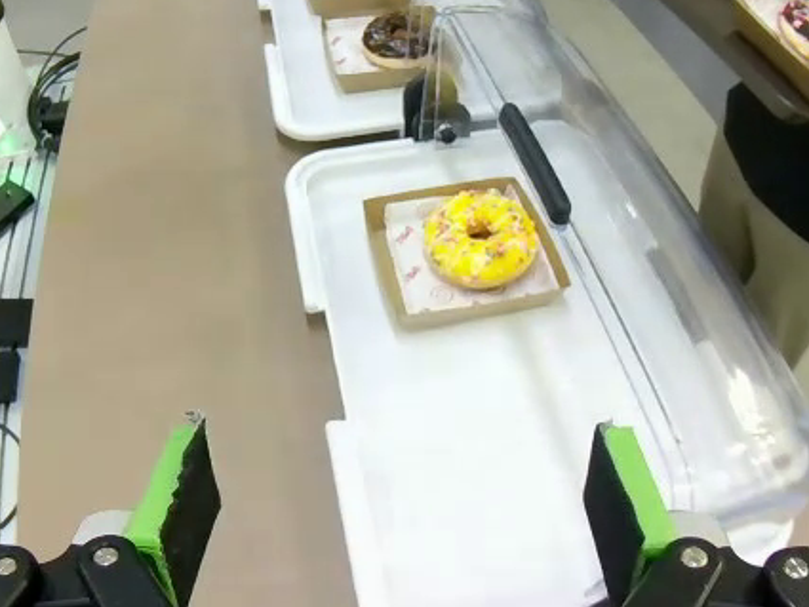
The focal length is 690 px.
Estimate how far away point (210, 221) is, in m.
0.629
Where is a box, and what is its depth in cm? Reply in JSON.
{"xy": [497, 303], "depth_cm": 52.8}
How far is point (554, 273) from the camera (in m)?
0.550
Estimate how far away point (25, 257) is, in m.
0.802
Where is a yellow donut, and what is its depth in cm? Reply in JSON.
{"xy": [480, 236], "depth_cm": 57.0}
